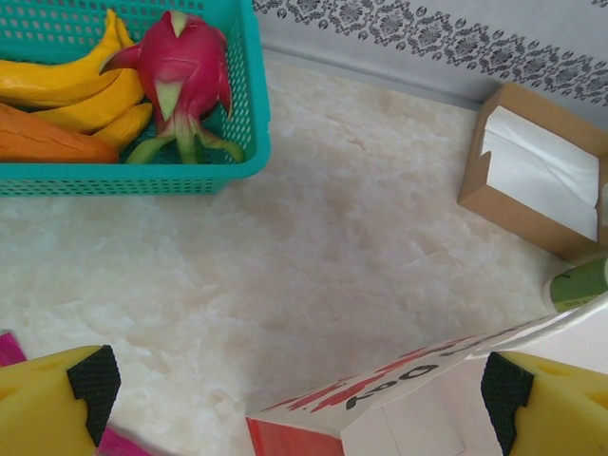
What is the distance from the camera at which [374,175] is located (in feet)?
1.62

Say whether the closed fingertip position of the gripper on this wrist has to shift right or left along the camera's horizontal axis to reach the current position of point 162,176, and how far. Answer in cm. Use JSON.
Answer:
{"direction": "left", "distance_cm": 11.3}

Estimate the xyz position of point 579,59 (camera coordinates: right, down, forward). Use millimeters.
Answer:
(416, -254, 547)

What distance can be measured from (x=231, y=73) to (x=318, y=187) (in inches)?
6.58

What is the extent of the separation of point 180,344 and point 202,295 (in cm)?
5.2

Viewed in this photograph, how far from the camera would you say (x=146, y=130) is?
0.43 meters

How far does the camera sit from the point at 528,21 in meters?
0.50

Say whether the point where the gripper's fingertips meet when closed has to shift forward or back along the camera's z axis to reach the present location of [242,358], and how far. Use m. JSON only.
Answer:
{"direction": "forward", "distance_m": 0.275}

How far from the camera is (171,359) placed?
0.35m

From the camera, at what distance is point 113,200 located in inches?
15.63

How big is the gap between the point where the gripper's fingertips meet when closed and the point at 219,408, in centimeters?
29.5

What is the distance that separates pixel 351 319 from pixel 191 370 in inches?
6.84

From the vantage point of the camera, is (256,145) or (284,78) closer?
(256,145)

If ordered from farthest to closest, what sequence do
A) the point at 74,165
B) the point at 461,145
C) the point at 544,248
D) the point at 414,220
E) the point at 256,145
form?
the point at 461,145 > the point at 544,248 > the point at 414,220 > the point at 256,145 > the point at 74,165

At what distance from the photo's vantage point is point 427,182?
1.683 ft

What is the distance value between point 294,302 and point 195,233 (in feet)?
0.43

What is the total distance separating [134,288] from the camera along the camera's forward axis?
36.9cm

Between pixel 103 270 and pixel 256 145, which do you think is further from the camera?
pixel 103 270

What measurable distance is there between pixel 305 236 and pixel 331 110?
196 millimetres

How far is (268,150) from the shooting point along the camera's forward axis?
343 mm

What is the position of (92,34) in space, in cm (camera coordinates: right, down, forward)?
(-24.0, -23.0, 43.2)

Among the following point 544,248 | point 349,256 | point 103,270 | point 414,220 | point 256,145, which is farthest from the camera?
point 544,248

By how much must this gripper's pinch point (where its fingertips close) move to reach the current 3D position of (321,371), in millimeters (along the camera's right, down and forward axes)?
(24, 110, 289)

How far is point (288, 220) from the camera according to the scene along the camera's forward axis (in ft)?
1.44

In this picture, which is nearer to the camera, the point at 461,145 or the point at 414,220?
the point at 414,220

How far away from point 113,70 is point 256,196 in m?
0.20

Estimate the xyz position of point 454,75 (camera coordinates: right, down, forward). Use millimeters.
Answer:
(248, -246, 586)
